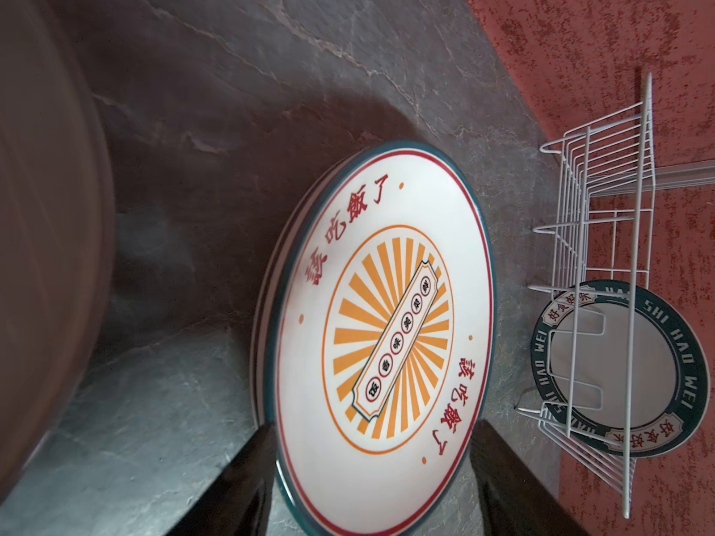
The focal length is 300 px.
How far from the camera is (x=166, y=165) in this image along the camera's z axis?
0.115m

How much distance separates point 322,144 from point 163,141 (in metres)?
0.073

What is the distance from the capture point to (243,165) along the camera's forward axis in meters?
0.134

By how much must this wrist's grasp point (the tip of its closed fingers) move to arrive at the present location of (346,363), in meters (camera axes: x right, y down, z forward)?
(-0.010, -0.005, 0.060)

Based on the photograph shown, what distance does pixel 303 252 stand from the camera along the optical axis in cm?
11.5

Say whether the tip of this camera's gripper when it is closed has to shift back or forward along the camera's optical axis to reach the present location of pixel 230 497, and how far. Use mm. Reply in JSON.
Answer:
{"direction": "back", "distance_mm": 26}

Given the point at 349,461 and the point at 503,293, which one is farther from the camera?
the point at 503,293

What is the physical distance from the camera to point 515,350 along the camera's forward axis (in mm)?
376

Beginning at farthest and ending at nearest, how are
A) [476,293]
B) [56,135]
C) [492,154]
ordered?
[492,154] > [476,293] > [56,135]

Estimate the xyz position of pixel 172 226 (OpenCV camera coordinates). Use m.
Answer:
(-0.069, -0.014, 0.117)

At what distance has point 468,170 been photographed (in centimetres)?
27.6

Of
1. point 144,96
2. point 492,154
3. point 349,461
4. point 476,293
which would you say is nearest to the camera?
point 144,96

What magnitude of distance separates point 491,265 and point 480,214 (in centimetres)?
4.4

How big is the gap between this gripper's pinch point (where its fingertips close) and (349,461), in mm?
71

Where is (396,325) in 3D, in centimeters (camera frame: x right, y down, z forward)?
(2.4, 3.2, 18.0)

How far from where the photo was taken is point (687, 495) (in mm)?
496

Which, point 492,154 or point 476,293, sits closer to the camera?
point 476,293

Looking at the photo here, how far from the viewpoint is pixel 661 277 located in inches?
21.76

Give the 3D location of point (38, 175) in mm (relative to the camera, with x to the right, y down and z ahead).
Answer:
(-83, -23, 84)

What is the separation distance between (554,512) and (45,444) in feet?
0.455

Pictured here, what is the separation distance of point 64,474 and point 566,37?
1.581 ft

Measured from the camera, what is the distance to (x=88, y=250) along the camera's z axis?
0.085 m

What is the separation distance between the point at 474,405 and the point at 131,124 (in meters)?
0.248

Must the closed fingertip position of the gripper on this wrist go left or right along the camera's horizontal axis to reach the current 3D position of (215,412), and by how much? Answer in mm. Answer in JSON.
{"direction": "left", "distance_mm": 63}

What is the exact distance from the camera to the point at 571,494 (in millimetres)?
611

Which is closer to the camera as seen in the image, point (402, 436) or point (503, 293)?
point (402, 436)

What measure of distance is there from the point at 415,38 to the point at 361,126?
3.61 inches
